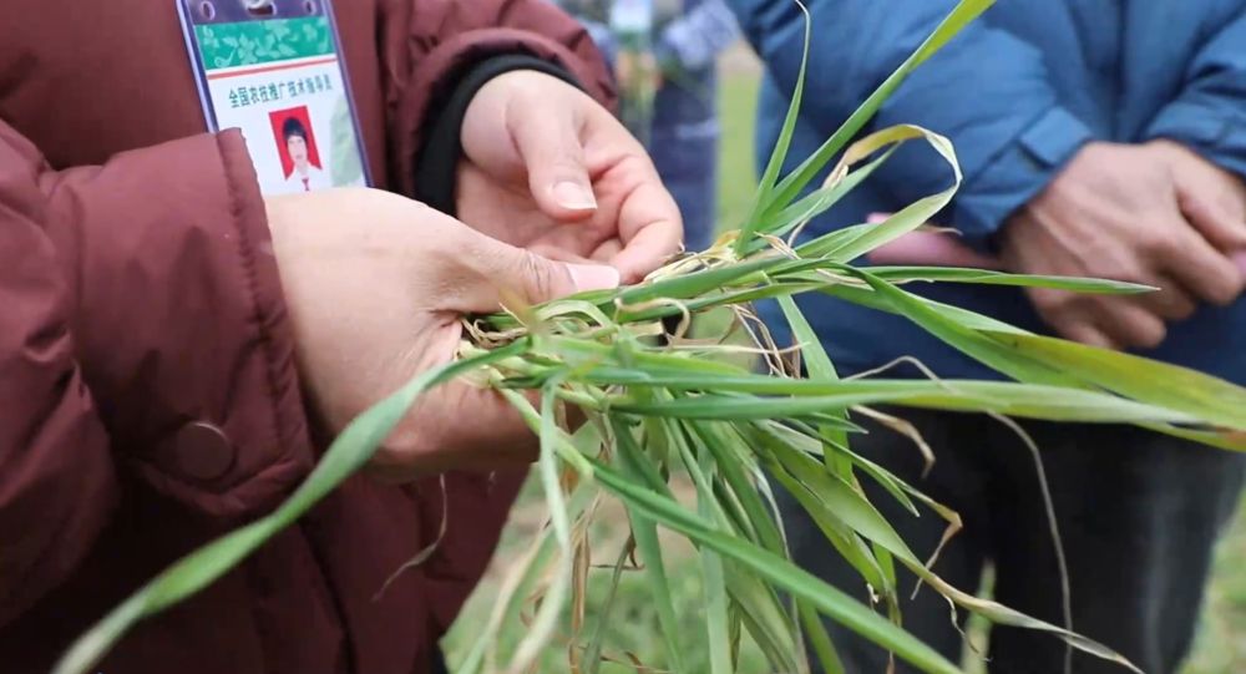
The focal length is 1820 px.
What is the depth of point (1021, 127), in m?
0.910
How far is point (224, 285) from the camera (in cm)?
64.5
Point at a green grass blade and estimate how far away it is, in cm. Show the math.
Position in the image: (1004, 279)
Opposite edges: (870, 269), (1154, 289)
Apparent size = √((1154 - 870)² + (289 - 269)²) = 285 px
Real size ≈ 10.5 cm
Depth = focal length · real size / apparent size = 1820 · 10.5 / 285 = 67.1 cm
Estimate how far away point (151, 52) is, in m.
0.726
